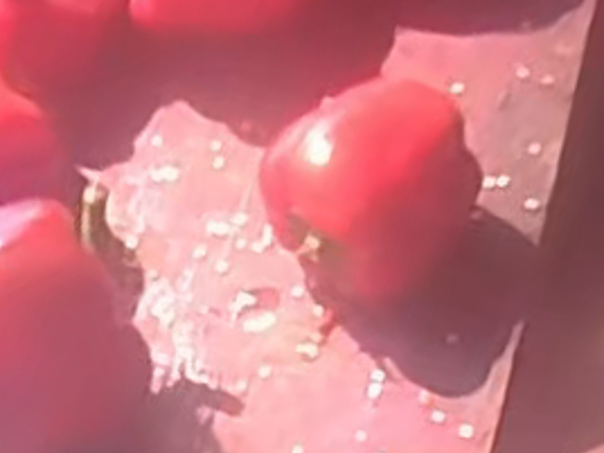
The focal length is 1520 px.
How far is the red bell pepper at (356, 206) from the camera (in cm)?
56.1
